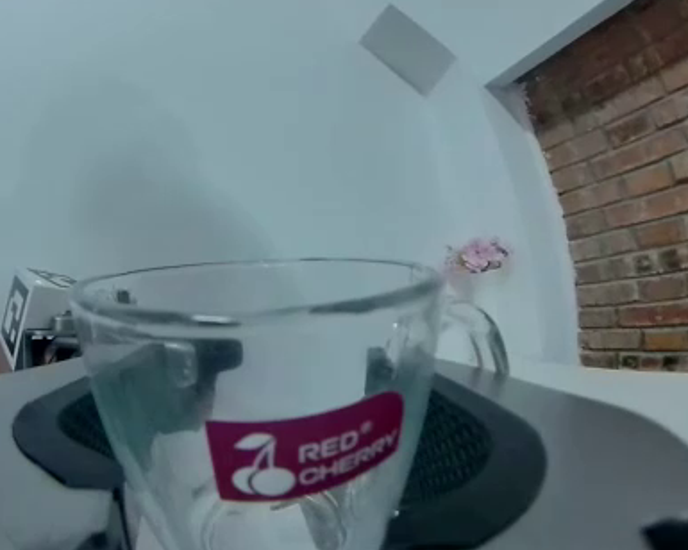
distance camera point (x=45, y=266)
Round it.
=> Approx. 0.25m
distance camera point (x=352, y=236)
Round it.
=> Approx. 0.51m
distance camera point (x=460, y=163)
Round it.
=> Approx. 0.61m
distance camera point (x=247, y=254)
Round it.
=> Approx. 0.41m
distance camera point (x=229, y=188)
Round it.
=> Approx. 0.40m
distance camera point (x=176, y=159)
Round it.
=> Approx. 0.35m
